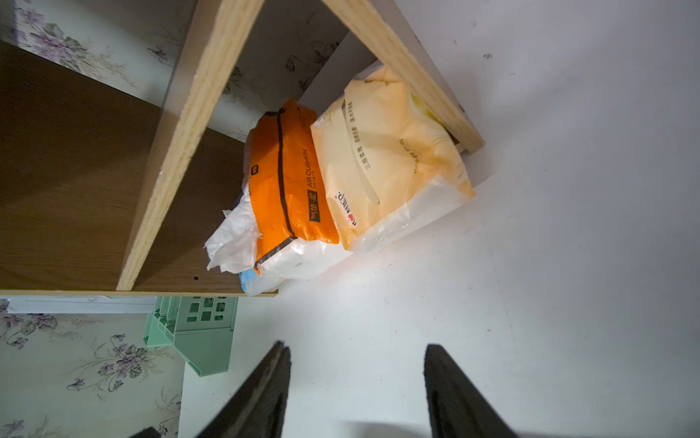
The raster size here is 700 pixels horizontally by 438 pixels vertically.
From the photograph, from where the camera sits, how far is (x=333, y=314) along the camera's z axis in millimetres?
260

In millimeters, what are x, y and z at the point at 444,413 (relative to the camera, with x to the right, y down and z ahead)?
(29, 58, 78)

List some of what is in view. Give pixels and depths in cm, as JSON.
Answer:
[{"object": "orange plastic-wrapped tissue pack", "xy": [291, 182], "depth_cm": 19.6}, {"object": "pale-yellow plastic-wrapped tissue pack", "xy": [389, 158], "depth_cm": 15.2}]

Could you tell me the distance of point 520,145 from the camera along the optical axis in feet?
0.540

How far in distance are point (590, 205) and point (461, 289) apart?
0.085 metres

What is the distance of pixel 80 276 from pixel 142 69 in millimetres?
346

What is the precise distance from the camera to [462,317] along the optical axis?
0.171 m

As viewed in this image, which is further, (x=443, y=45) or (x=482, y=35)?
(x=443, y=45)

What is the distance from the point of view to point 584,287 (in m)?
0.131

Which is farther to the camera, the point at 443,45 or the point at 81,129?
the point at 81,129

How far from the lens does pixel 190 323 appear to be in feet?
1.324

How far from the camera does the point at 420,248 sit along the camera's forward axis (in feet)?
0.666

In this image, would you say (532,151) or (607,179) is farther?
(532,151)

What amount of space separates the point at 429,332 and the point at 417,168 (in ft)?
0.382

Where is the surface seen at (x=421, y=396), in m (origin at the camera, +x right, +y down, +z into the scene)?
(0.051, 0.122, 0.180)

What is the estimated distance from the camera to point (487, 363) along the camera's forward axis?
0.509ft

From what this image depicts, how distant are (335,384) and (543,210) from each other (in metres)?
0.224

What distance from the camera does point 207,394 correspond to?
460mm
